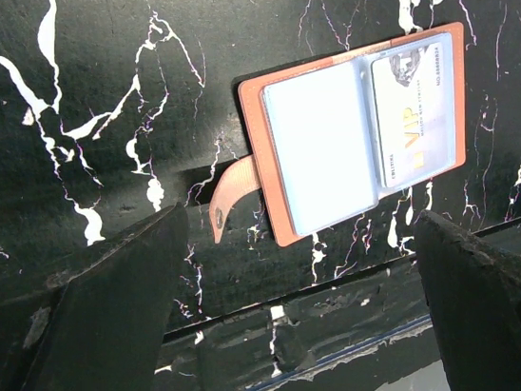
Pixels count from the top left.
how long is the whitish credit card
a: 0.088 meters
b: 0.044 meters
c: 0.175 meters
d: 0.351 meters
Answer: a
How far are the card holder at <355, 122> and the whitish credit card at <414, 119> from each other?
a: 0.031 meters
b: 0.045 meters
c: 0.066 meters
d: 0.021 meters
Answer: b
